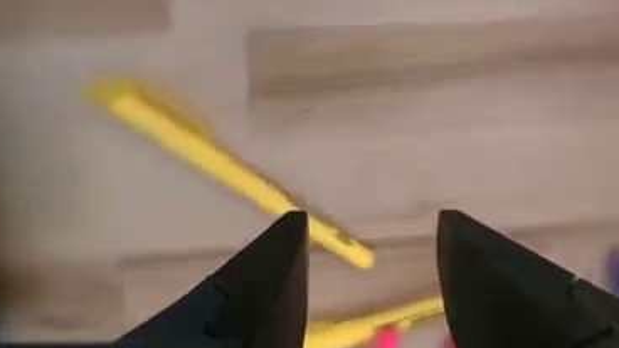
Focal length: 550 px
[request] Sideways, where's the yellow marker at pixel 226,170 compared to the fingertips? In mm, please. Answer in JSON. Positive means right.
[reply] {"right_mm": -52}
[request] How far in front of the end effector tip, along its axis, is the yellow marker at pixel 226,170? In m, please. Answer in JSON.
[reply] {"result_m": 0.110}
